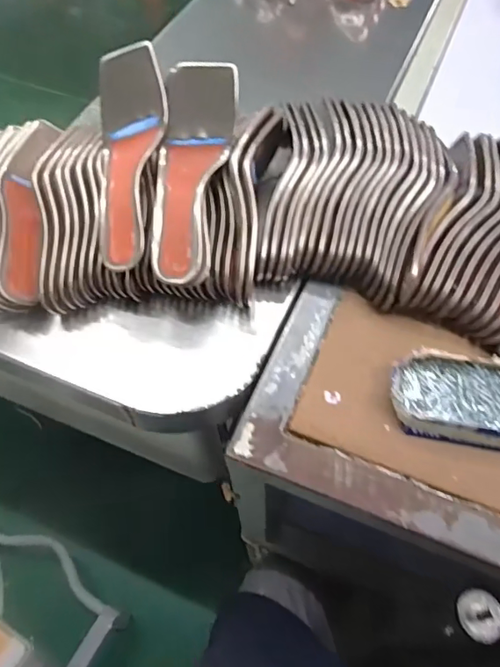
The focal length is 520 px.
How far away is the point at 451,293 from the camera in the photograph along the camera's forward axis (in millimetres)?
520

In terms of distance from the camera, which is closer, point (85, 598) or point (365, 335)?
point (365, 335)

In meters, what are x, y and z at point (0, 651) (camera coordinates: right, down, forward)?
(-0.321, 0.411, 0.704)

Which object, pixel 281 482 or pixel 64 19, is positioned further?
pixel 64 19

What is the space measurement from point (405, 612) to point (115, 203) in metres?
0.737

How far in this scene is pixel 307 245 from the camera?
1.801 feet

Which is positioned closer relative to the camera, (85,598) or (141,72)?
(141,72)

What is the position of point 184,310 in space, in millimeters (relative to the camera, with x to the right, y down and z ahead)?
(-73, -26, 587)

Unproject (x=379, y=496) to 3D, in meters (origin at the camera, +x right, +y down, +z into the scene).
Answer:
(0.116, 0.144, 0.458)

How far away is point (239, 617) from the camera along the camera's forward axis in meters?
0.649

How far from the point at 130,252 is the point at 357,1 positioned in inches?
27.70

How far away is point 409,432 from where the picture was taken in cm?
47.9

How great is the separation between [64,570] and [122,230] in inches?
31.77

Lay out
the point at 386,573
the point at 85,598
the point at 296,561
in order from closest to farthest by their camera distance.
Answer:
the point at 386,573 → the point at 296,561 → the point at 85,598

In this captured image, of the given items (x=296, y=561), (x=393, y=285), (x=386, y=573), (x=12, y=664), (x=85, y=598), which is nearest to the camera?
(x=393, y=285)

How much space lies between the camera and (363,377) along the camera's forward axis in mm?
511

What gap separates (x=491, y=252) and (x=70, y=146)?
18.60 inches

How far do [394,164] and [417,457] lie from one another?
0.319m

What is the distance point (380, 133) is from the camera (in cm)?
58.6

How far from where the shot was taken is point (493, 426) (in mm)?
463

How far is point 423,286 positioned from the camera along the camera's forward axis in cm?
52.1

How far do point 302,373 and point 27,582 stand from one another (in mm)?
887

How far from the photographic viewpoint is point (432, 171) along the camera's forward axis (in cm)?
55.1
